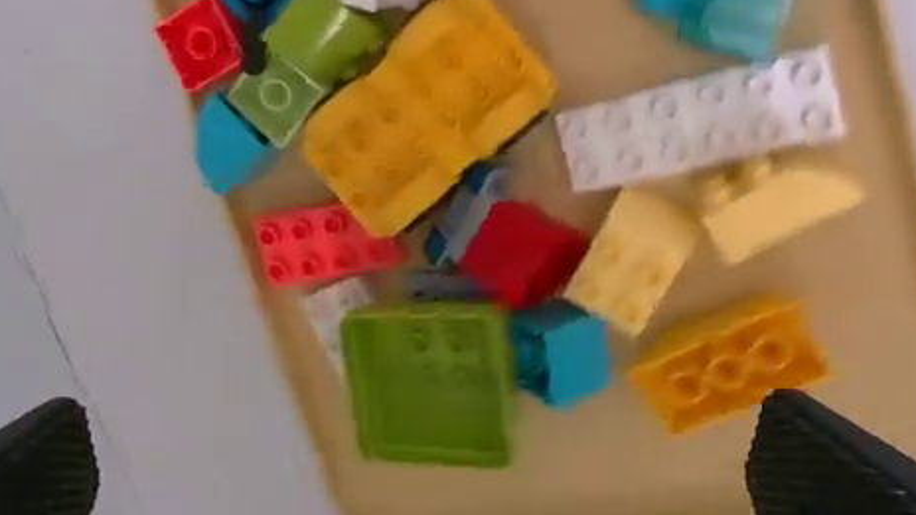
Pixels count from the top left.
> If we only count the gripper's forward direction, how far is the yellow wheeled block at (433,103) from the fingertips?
Along the gripper's pointing direction, the yellow wheeled block at (433,103) lies ahead of the fingertips by 20.5 centimetres.
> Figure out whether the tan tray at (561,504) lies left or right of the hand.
In the photo, the tan tray at (561,504) is found to the right of the gripper.
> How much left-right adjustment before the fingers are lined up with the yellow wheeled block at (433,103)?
The sideways correction needed to align the end effector with the yellow wheeled block at (433,103) is 0.5 centimetres to the right.
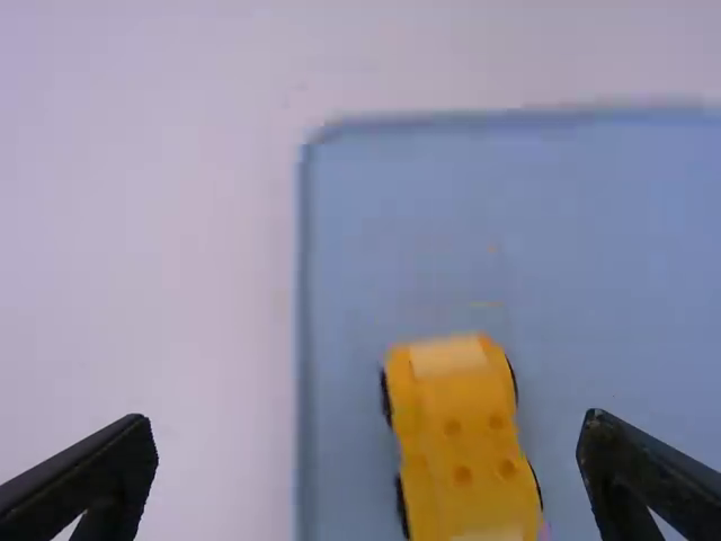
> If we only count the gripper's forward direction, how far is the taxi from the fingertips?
Along the gripper's pointing direction, the taxi lies ahead of the fingertips by 5.1 centimetres.
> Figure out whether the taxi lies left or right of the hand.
In the photo, the taxi is found to the right of the gripper.
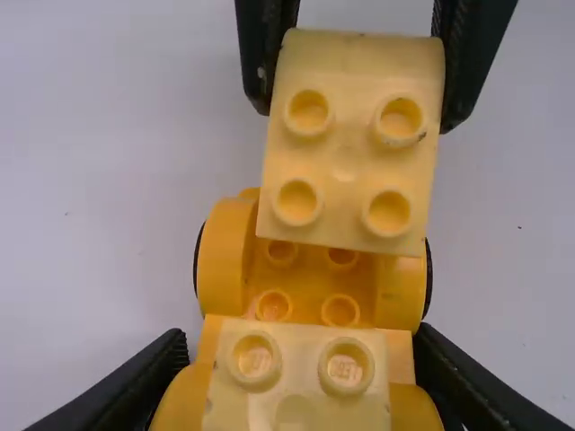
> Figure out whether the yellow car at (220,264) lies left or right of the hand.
In the photo, the yellow car at (220,264) is found to the left of the gripper.
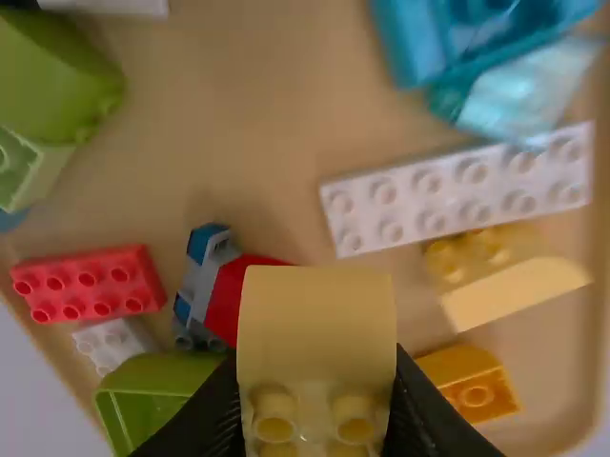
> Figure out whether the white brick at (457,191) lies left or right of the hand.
In the photo, the white brick at (457,191) is found to the right of the gripper.
